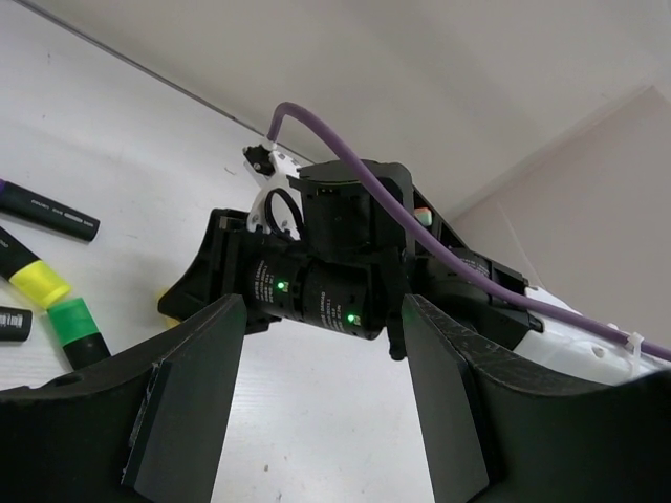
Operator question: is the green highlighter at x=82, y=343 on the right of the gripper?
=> No
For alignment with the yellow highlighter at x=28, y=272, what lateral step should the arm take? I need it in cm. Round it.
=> 22 to the left
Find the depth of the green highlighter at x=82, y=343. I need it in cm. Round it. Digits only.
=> 30
